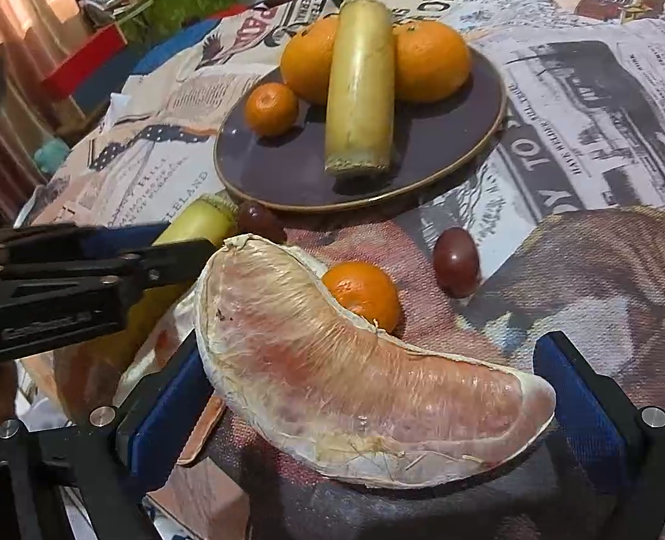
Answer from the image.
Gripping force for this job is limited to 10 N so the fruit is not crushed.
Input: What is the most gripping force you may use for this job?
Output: I may use at most 10 N.
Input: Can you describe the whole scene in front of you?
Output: A large peeled citrus segment is in front of my gripper, above a cloth printed with newspaper-style text and pictures. Behind it are a small round citrus fruit and some grape-like fruits, and further back a plate holds several citrus fruits and a cut cylindrical piece of stalk. Another cut stalk lies on the left, partly hidden by the gripper.
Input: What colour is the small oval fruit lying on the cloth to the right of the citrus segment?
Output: Dark reddish-purple
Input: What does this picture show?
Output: It shows a gripper at a peeled citrus segment over a printed cloth, with a plate of fruit behind it.
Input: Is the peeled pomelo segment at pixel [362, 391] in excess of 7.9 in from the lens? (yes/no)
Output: no
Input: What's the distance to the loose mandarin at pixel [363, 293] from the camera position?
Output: 5.6 in
